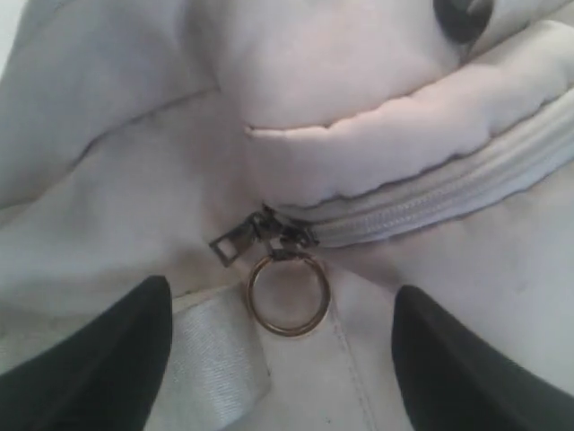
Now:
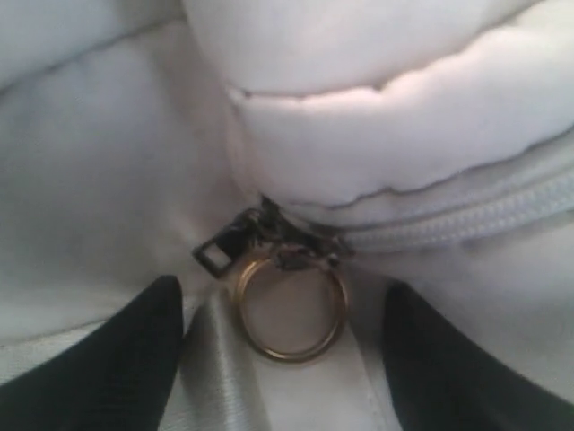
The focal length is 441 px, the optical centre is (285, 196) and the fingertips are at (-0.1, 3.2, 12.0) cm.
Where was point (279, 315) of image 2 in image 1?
[278, 296]
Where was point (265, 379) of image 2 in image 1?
[270, 349]
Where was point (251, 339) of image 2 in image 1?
[259, 317]
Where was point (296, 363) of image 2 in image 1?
[292, 336]
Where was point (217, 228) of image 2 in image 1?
[231, 227]
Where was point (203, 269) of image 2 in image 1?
[217, 259]
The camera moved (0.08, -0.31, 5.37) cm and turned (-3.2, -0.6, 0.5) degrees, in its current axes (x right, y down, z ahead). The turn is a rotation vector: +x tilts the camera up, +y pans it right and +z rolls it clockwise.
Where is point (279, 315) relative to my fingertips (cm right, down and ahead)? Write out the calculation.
In image 1: (278, 296)
Lens distortion: small
With the camera's turn undone = (278, 296) rotated by (3.2, 0.6, -0.5) degrees = (283, 270)
Shift in y = 270 - 315 = -45 px
Pixels from centre = 270 - 196 = 74 px
Depth = (focal length * move down - pixels from centre * move ahead) / shift = (441 * (-0.31) - 74 * 5.37) / (-45) = (-136.71 - 397.38) / (-45) = -534.09 / (-45) = 11.9 cm
Right of the camera = (x - centre x) * depth / focal length = (279 - 285) * 11.9 / 441 = -0.2 cm
Down from the camera = (y - centre y) * depth / focal length = (315 - 196) * 11.9 / 441 = 3.2 cm
Offset = (right, down, depth) - fingertips = (-0.2, 3.2, 11.9) - (-0.1, 3.2, 12.0) = (-0.1, 0.0, -0.1) cm
If I closed now, would that point be between the fingertips? yes
